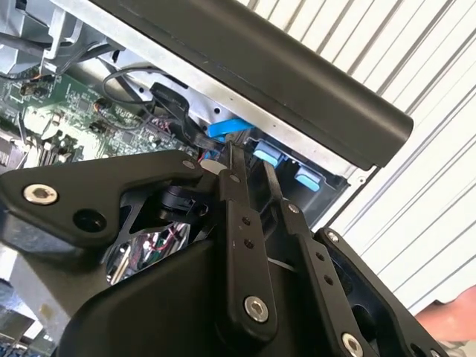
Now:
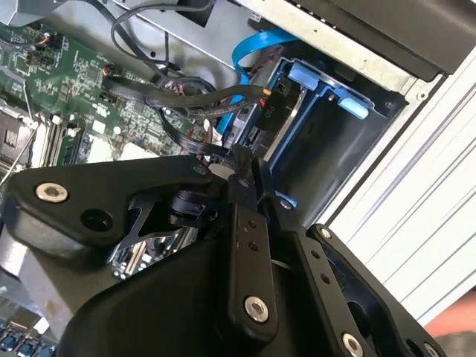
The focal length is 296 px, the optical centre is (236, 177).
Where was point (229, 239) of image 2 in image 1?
on the gripper
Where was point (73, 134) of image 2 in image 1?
[63, 160]
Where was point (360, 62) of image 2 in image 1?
[310, 151]
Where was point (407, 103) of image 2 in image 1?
[350, 185]
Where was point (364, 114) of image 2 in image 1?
[316, 187]
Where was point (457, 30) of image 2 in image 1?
[386, 135]
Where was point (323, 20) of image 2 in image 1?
[280, 118]
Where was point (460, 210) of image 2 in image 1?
[416, 241]
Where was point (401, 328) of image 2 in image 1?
on the gripper
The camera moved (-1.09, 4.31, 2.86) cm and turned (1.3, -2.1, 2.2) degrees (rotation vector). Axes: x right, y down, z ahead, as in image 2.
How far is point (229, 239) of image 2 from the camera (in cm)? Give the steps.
In image 1: it moves with the camera, so can't triangulate
Depth by eye ≈ 8.5 cm
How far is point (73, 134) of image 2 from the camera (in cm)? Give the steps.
In image 1: (63, 160)
Lens distortion: small
Corrected for the turn = (63, 160) rotated by (-1.3, 2.1, -2.2) degrees = (77, 173)
Disparity in y = 173 − 134 = 39 px
Pixels from centre = 173 − 177 = -4 px
Depth = (focal length × move down − pixels from centre × move ahead) / disparity = (296 × 4.31 − (-4) × 2.86) / 39 = (1275.76 − (-11.44)) / 39 = 1287.2 / 39 = 33.0 cm
